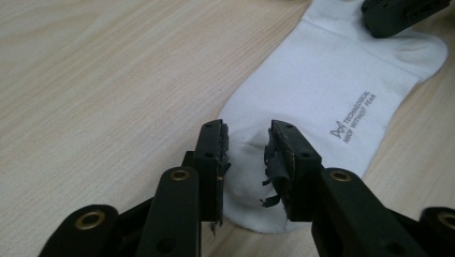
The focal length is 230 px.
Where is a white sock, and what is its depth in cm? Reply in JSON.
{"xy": [334, 80], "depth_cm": 14.9}
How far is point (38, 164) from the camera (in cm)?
11.2
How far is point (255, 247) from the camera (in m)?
0.106
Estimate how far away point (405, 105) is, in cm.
14.7
